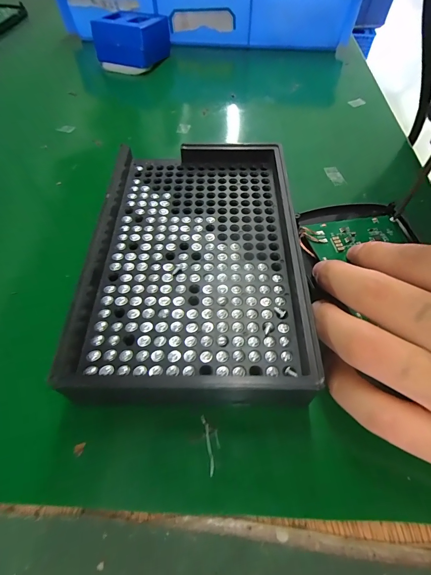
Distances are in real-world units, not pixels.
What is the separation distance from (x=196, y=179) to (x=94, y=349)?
0.107m

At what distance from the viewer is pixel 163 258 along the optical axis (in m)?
0.143

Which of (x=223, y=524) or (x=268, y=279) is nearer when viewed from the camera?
(x=223, y=524)

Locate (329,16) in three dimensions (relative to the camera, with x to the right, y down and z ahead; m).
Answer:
(0.103, -0.244, 0.282)

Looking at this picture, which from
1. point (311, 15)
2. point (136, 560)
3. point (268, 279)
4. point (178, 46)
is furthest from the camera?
point (178, 46)

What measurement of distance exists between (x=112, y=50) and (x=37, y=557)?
338mm

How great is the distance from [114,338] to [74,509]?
0.057m

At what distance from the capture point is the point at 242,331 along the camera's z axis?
0.122 m

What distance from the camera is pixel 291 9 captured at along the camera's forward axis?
10.95 inches

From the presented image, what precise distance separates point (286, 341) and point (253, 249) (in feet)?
0.155

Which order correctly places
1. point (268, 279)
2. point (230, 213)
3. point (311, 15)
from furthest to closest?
1. point (311, 15)
2. point (230, 213)
3. point (268, 279)

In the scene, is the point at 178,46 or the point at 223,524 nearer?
the point at 223,524

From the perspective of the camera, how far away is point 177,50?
0.318m

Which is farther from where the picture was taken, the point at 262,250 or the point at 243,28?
the point at 243,28

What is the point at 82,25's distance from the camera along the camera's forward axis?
0.309 meters

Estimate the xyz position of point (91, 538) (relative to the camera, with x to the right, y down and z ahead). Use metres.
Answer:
(-0.039, 0.078, 0.097)

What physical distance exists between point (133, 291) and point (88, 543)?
3.36 inches

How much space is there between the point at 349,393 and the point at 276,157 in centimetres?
13.0

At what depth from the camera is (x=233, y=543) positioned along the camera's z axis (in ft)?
0.317

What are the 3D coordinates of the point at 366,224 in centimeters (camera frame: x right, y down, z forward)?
(8.0, -3.3, 16.6)

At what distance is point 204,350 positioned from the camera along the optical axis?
11.7cm

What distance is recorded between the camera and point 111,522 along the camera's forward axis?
10.0cm

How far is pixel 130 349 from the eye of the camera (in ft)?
0.387
